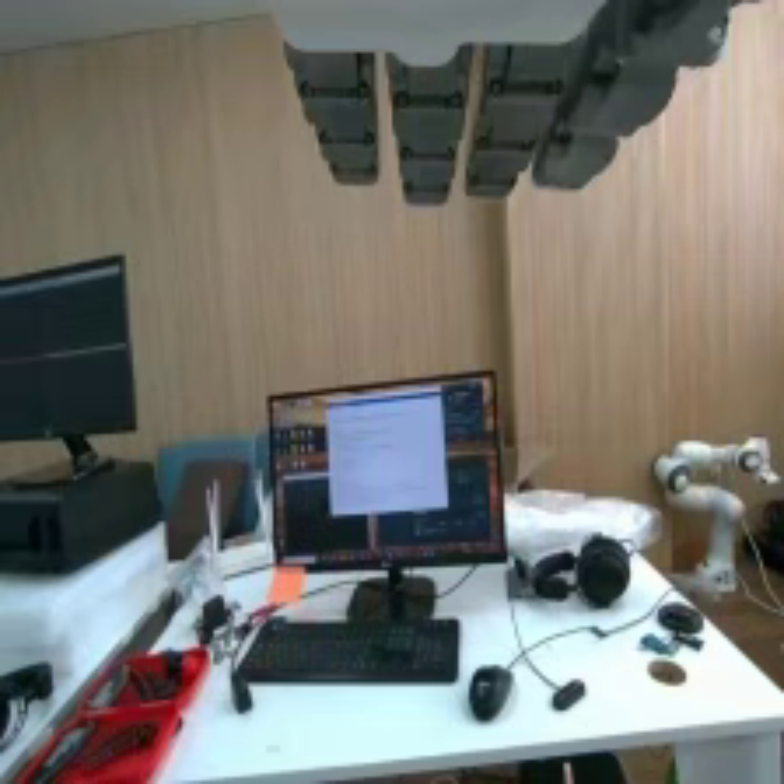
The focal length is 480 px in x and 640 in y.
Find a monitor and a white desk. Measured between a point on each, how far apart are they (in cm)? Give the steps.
Monitor: at (386, 474), depth ≈ 111.1 cm
White desk: at (547, 726), depth ≈ 76.3 cm
Offset across the image ≈ 37.1 cm
Depth offset = 111.1 − 76.3 = 34.8 cm
Distance = √(offset across the image² + depth offset²) = √(37.1² + 34.8²) = 50.9 cm
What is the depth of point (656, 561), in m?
2.666
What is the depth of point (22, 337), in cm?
122.6
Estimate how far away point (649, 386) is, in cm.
264.4
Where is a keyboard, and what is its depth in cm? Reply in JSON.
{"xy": [351, 652], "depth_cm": 96.4}
